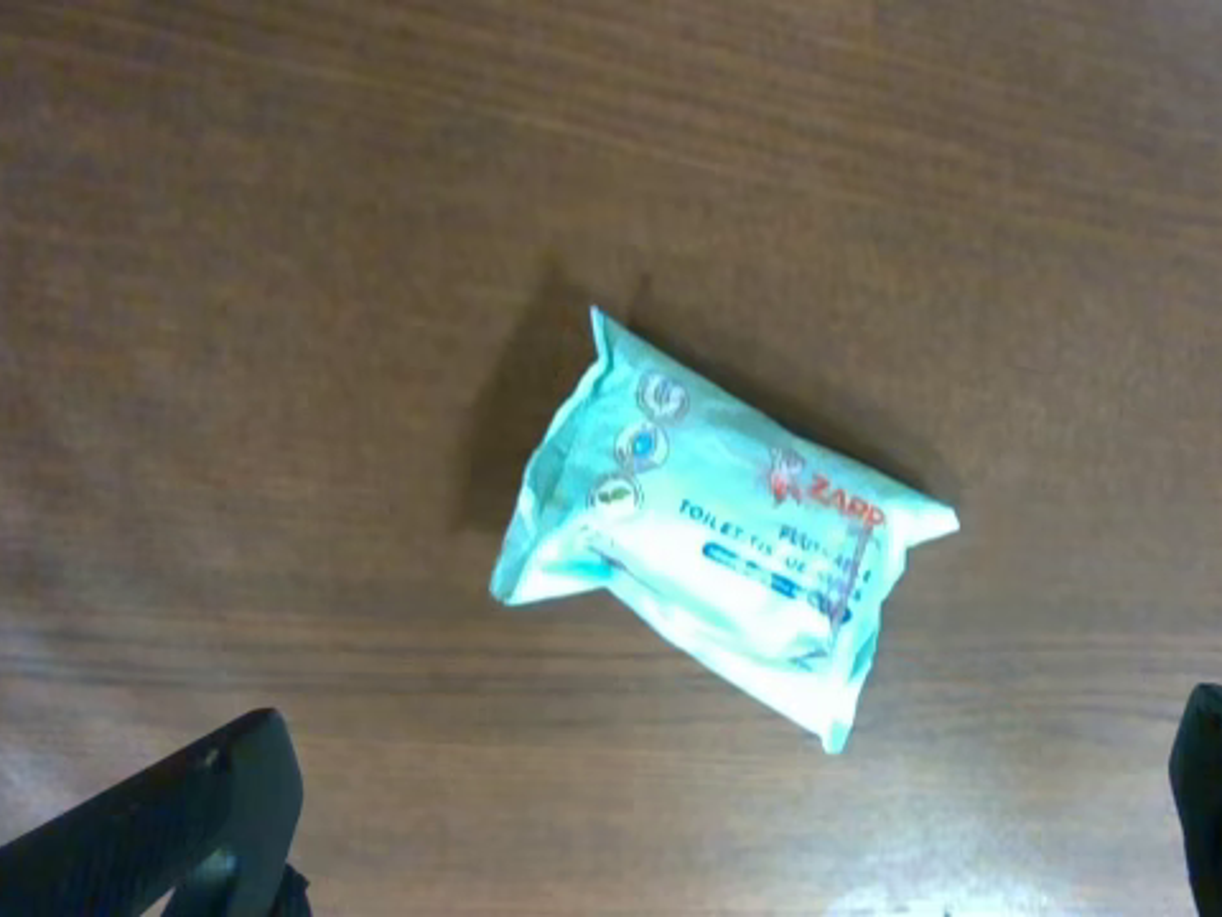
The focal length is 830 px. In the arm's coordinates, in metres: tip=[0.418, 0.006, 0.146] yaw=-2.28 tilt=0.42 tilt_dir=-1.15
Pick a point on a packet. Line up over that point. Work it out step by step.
Packet: pixel (691, 510)
Going straight down, the gripper lands at: (622, 554)
Gap right in the image ~ 0.018 m
Gap up in the image ~ 0.011 m
Image right, in the arm's axes = (cos(yaw), sin(yaw)) = (cos(-2.28), sin(-2.28)) = (-0.651, -0.759)
Image up, in the arm's axes = (-sin(yaw), cos(yaw)) = (0.759, -0.651)
Move = gap right * image right + gap up * image up = 0.018 * (-0.651, -0.759) + 0.011 * (0.759, -0.651) = (-0.003, -0.021) m
Goal = tip + move = (0.418, 0.006) + (-0.003, -0.021) = (0.415, -0.015) m
Distance to move = sqrt((-0.003)**2 + (-0.021)**2) = 0.021 m
Already lined up (within 0.02 m)? 0.021 >= 0.02, so no
